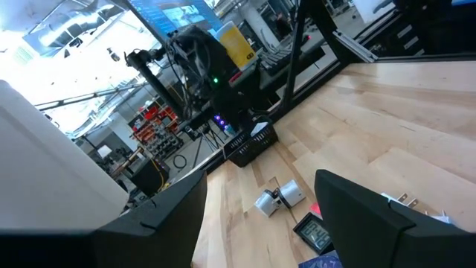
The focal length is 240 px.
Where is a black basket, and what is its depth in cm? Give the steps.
Location: (245, 147)
Edges: (230, 159), (272, 125)
Apparent span = √((272 − 230)² + (159 − 125)²) = 54 px
Physical span ≈ 13.8 cm
Depth = focal length × physical span / apparent span = 240 × 13.8 / 54 = 61.3 cm
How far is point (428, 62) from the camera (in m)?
0.441
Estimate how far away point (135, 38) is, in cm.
374.7
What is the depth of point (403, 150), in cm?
32.0
